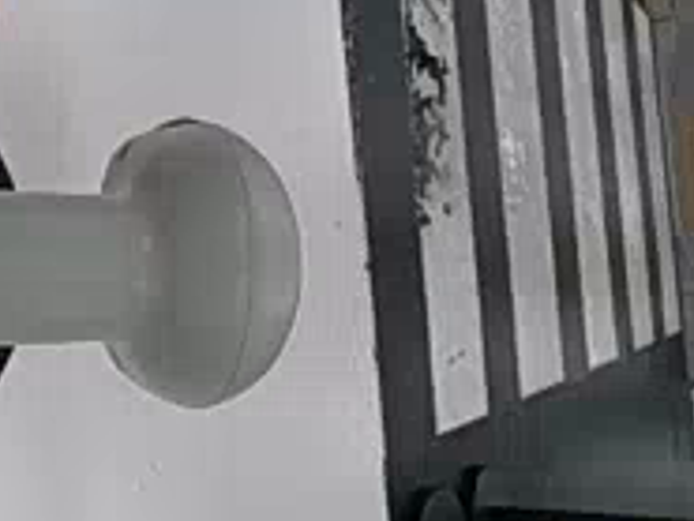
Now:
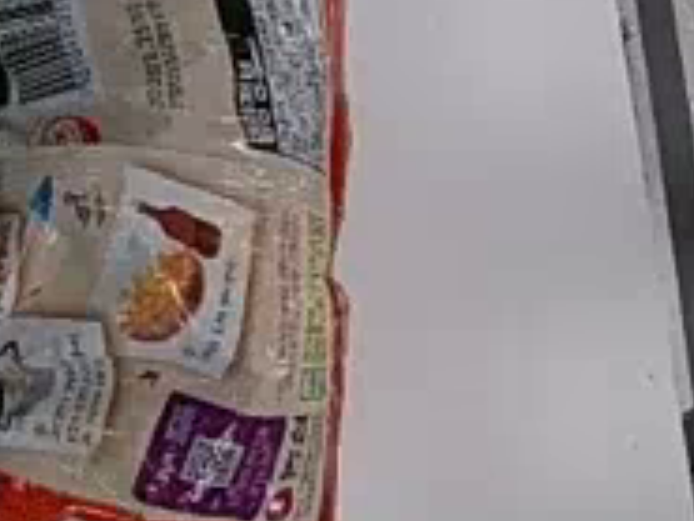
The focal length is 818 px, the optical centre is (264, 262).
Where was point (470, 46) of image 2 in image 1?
out of view
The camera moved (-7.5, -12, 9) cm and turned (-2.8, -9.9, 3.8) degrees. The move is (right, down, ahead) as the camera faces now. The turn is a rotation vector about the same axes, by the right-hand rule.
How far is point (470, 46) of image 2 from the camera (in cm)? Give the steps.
Match in image 1: out of view, so can't triangulate
Estimated depth ≈ 33.0 cm
